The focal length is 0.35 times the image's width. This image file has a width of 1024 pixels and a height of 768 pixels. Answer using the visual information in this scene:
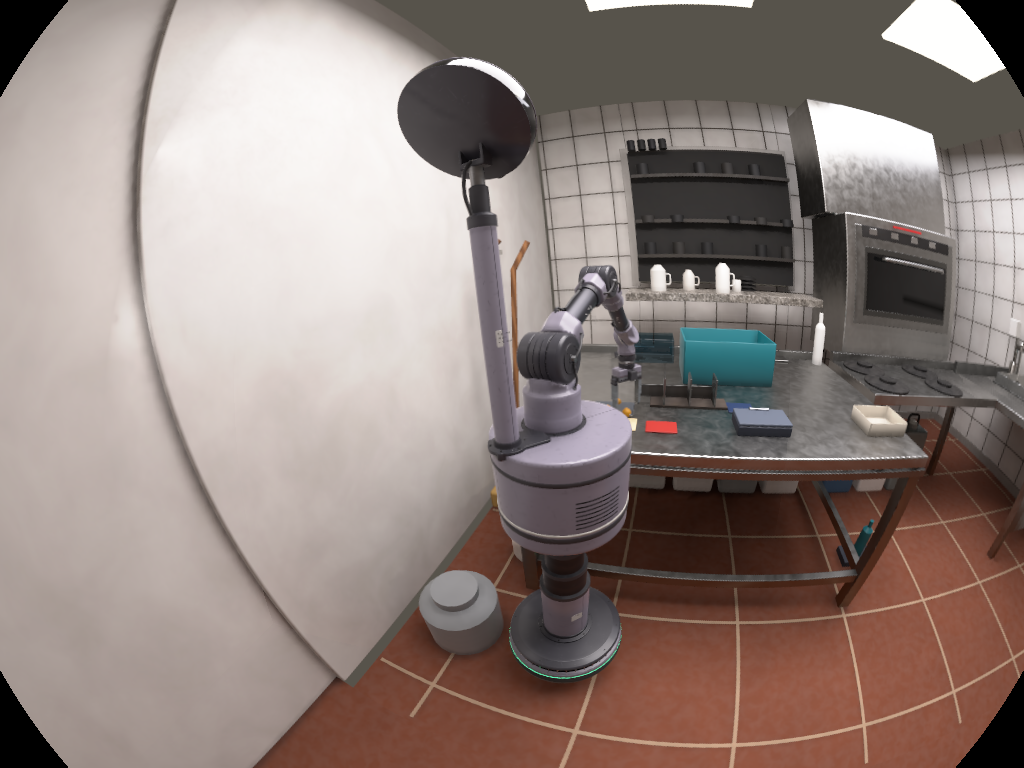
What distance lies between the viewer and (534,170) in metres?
2.91

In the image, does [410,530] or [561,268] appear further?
[561,268]

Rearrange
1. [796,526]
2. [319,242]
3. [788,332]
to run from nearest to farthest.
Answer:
1. [319,242]
2. [796,526]
3. [788,332]

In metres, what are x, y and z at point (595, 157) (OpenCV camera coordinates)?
(0.762, -2.067, 2.709)

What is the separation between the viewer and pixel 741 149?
84.78 inches

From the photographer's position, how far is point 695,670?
95.3 centimetres

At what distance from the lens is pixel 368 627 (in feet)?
3.96

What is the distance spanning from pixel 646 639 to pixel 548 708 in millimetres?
513

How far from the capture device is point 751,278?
2.23m

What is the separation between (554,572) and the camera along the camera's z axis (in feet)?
3.05

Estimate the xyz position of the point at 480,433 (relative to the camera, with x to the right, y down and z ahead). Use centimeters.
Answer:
(-19.4, 30.6, 216.3)

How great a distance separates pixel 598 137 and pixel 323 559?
3607mm

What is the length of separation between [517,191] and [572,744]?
3.34 m

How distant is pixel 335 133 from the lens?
969 millimetres

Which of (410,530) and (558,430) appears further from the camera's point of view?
(410,530)

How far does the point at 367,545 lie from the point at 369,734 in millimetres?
829

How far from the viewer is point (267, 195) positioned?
79.0 centimetres

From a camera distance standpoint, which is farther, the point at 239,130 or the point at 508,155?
the point at 239,130

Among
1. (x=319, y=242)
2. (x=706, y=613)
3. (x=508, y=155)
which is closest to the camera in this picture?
(x=508, y=155)

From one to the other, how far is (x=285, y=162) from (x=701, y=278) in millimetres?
2977

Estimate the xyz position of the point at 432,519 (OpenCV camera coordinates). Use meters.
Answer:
(-0.408, 0.696, 1.696)

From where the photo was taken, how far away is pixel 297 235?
0.93 meters

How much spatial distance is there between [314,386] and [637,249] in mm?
2711
